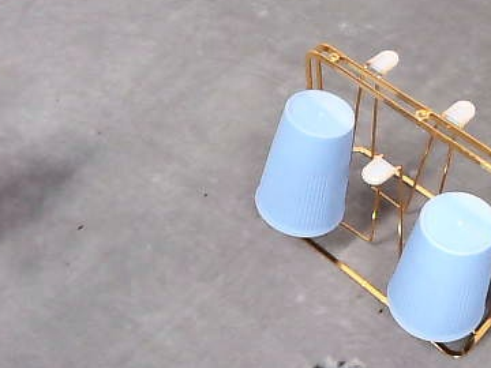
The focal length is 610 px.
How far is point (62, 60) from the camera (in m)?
0.70
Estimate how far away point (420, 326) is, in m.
0.48
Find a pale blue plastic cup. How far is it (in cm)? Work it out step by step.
Pixel: (304, 180)
Edge pixels: (289, 233), (335, 96)
Span in pixels = sqrt((335 - 289)^2 + (233 - 96)^2) = 145 px
Real span: about 11.9 cm
Depth = focal length * real span / span in pixels = 610 * 11.9 / 145 = 50.1 cm
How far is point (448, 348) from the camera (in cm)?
53.6
